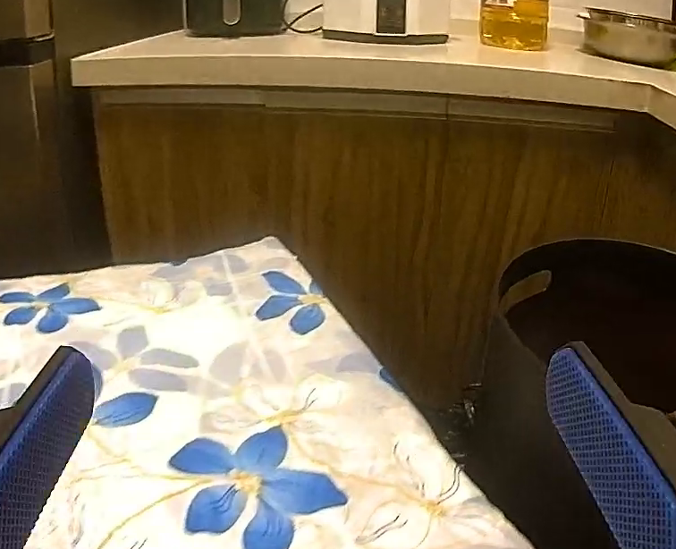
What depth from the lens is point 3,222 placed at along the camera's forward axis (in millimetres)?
859

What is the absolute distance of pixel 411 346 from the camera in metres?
1.061

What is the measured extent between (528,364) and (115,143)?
2.741ft

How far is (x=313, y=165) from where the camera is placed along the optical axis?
899 mm

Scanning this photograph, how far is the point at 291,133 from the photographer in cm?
87.5

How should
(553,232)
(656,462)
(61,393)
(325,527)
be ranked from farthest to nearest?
(553,232), (325,527), (61,393), (656,462)

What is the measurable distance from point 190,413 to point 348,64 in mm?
622

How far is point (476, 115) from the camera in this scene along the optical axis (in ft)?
2.736

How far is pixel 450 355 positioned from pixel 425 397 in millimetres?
122

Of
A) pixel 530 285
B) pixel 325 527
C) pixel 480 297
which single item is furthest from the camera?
pixel 480 297

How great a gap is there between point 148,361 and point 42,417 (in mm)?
330

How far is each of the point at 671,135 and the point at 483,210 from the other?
0.344m

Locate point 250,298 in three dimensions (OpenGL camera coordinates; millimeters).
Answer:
(-80, -22, -506)

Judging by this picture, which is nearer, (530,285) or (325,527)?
(325,527)

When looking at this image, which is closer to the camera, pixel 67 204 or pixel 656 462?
pixel 656 462

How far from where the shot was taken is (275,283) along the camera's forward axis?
52.6 centimetres

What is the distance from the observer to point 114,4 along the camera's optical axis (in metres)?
0.935

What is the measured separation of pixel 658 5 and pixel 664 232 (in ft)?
2.691

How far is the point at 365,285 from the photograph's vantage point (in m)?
0.998

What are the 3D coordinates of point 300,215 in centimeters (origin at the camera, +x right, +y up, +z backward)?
(-6.4, 10.0, -94.3)

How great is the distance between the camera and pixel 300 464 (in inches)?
12.82

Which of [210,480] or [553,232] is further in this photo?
[553,232]

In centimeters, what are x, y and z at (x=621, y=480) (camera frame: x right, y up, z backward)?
(4.9, -3.7, -8.3)
